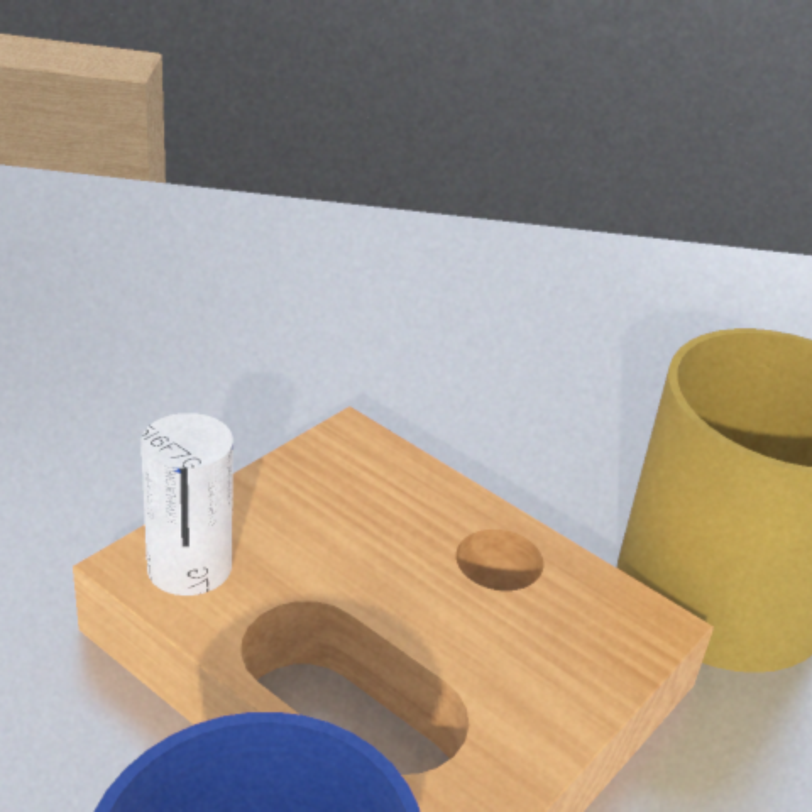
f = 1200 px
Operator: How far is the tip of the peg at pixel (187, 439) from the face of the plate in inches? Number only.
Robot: 2.0
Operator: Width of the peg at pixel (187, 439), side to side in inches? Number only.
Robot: 1.0
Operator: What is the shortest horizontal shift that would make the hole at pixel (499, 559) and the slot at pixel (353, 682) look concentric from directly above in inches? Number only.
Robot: 2.9
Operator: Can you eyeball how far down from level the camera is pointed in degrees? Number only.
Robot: 36
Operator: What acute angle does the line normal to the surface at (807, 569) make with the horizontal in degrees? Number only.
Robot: 0
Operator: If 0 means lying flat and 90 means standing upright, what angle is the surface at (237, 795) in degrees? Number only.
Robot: 83
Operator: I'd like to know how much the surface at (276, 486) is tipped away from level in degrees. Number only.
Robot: 0
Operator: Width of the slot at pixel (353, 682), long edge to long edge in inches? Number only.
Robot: 1.5
